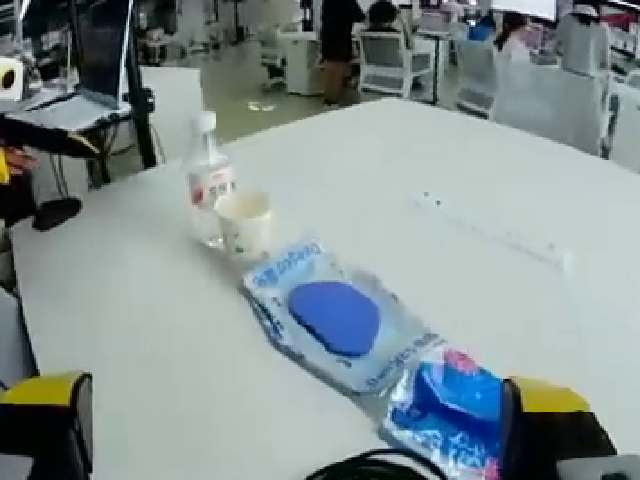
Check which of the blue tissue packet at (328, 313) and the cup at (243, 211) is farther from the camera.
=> The cup is the more distant one.
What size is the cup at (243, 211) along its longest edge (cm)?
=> It's 8.8 centimeters long.
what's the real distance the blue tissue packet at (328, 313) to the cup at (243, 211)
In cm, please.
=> My estimate is 16.2 centimeters.
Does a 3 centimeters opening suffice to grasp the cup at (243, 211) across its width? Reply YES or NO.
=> NO
